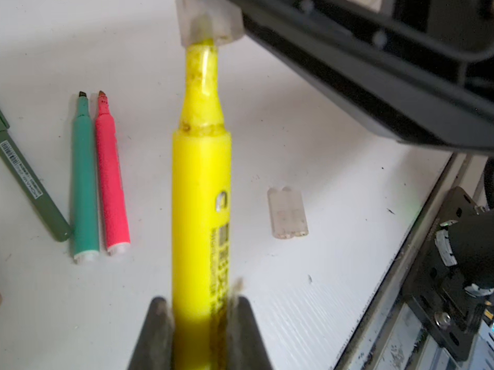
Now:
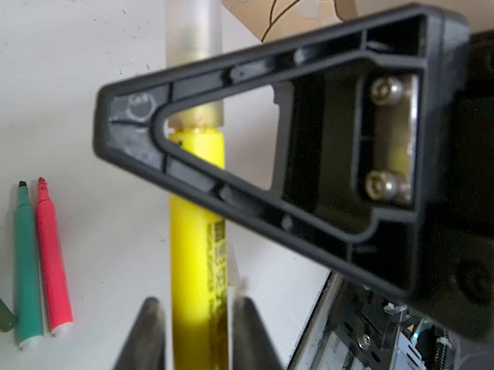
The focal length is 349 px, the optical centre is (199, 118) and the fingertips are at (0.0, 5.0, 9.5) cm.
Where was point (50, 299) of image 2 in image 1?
[107, 215]
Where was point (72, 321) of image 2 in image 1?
[129, 242]
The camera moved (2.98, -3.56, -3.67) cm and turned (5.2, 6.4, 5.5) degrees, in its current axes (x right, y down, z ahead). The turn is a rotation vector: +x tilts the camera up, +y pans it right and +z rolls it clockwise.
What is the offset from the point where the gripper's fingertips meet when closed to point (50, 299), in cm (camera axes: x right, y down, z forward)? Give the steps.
Match in image 1: (107, 215)
Lens distortion: small, but non-square pixels can throw off triangulation
Depth by eye ≈ 25.5 cm
Right of the camera ≈ -10.9 cm
Down from the camera ≈ 12.4 cm
Offset = (right, down, depth) - fingertips = (-10.9, 12.4, 25.5) - (0.0, 5.0, 9.5) = (-10.9, 7.4, 16.0) cm
If I closed now, would that point be between the fingertips? no
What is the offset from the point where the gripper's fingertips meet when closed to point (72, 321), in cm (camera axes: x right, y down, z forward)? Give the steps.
Match in image 1: (129, 242)
Lens distortion: small, but non-square pixels can throw off triangulation
Depth by eye ≈ 25.1 cm
Right of the camera ≈ -9.1 cm
Down from the camera ≈ 13.7 cm
Offset = (right, down, depth) - fingertips = (-9.1, 13.7, 25.1) - (0.0, 5.0, 9.5) = (-9.1, 8.7, 15.6) cm
If I closed now, would that point be between the fingertips? no
